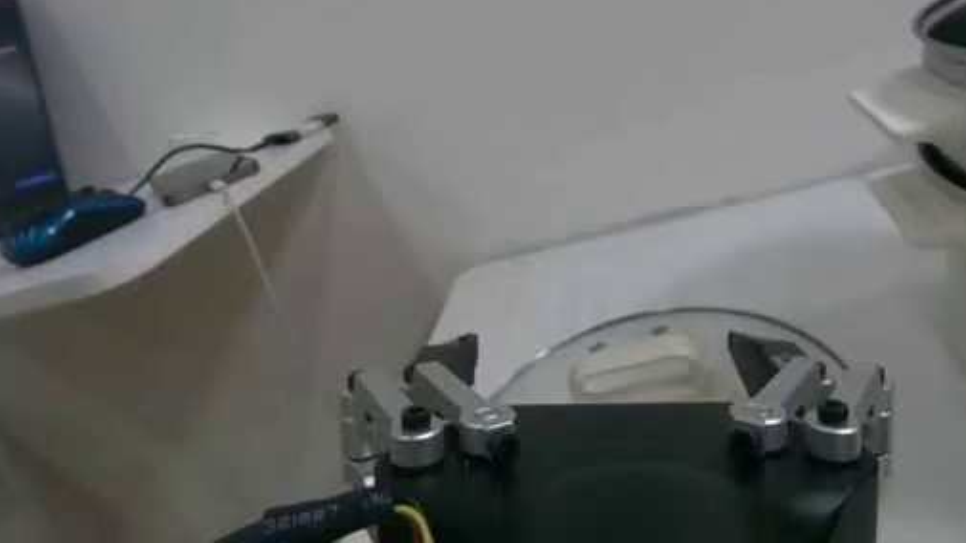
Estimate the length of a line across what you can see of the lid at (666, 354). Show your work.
Actual span: about 23.5 cm
Endpoints: (537, 357), (832, 352)
Span in the image = sqrt((832 - 537)^2 + (357 - 352)^2) = 295 px
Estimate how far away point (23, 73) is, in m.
0.695
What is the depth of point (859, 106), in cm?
34.8
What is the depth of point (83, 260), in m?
0.433
